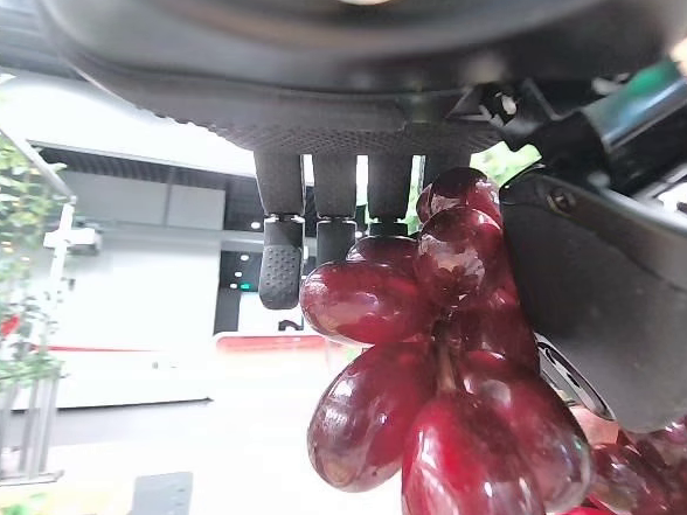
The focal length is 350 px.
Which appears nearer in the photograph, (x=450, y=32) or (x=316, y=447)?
(x=450, y=32)

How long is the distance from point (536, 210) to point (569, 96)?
21mm

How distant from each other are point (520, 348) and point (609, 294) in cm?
2.7

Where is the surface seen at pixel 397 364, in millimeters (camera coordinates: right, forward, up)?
(13, 84, -25)

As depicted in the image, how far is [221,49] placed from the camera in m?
0.052

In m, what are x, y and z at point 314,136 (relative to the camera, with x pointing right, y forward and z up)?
(-0.007, 0.083, 0.028)

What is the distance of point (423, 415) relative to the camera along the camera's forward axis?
76mm

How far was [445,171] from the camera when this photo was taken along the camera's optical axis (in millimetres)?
116

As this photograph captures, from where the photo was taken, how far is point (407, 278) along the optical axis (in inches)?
3.61

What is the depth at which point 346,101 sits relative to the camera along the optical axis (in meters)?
0.060

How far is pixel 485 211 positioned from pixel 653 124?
0.041 meters

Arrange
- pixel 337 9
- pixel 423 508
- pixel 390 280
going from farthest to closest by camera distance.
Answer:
pixel 390 280, pixel 423 508, pixel 337 9

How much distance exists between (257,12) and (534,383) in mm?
84

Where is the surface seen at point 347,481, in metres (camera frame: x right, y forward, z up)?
(0.001, 0.080, -0.050)

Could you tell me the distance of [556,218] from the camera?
0.067 m

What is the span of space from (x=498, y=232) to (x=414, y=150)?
28mm

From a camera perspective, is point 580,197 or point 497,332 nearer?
point 580,197

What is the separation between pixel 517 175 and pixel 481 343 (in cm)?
3.9

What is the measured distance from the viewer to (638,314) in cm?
5.9

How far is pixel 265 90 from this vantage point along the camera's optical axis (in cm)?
5.9

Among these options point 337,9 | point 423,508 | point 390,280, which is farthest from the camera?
point 390,280

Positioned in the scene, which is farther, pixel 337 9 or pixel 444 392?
pixel 444 392

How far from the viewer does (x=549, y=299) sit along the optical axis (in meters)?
0.078
